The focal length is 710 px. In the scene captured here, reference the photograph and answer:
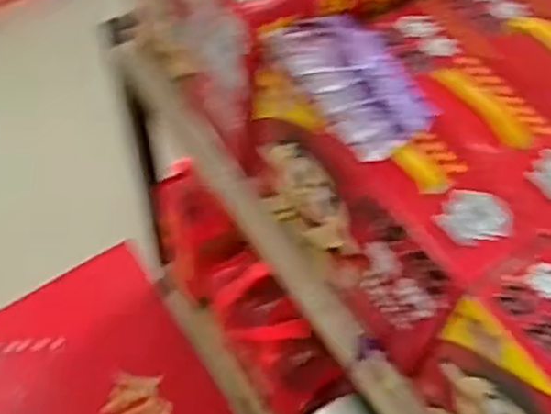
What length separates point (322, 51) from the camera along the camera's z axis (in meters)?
0.620

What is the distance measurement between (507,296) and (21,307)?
1.305 m

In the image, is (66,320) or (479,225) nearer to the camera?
(479,225)

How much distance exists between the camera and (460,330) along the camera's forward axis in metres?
0.585

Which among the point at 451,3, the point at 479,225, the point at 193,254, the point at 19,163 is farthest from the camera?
the point at 19,163

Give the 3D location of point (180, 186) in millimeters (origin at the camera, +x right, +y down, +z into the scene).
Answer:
(-171, -38, 1258)

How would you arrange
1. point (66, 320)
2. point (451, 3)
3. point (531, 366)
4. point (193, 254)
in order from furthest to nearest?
point (66, 320)
point (193, 254)
point (451, 3)
point (531, 366)

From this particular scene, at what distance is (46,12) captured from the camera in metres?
2.055

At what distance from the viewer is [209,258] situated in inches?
51.43

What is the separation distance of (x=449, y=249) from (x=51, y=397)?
1195 millimetres

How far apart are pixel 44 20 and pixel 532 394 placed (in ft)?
6.193

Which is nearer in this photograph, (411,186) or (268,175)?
(411,186)

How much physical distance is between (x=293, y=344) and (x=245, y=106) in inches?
19.72

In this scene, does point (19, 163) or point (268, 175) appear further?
point (19, 163)

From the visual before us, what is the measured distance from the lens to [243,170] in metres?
0.798

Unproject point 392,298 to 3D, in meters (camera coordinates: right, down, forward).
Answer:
(0.106, 0.082, 0.672)

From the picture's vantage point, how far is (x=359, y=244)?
679 mm

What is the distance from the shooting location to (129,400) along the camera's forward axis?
1536mm

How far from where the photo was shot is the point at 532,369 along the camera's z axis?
54.0cm

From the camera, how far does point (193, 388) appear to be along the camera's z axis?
156.7 centimetres

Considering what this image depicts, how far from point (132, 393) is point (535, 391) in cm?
114.5

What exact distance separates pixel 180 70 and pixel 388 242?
0.334 metres

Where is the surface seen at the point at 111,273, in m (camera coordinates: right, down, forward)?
(-0.377, 0.148, 1.624)
